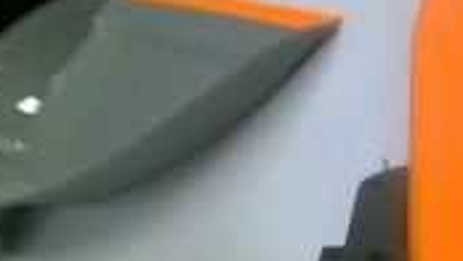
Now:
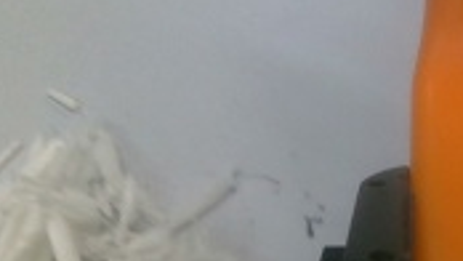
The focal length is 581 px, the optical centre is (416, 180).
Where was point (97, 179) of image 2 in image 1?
out of view
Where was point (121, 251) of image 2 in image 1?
out of view
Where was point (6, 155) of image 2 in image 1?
out of view
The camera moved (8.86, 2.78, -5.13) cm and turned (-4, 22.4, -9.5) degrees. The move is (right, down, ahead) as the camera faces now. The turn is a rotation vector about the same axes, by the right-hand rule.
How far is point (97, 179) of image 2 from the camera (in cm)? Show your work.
Same point in image 1: out of view, so can't triangulate
Depth by eye ≈ 20.1 cm
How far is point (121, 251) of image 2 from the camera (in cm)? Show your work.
Same point in image 1: out of view, so can't triangulate
Depth by eye ≈ 18.8 cm
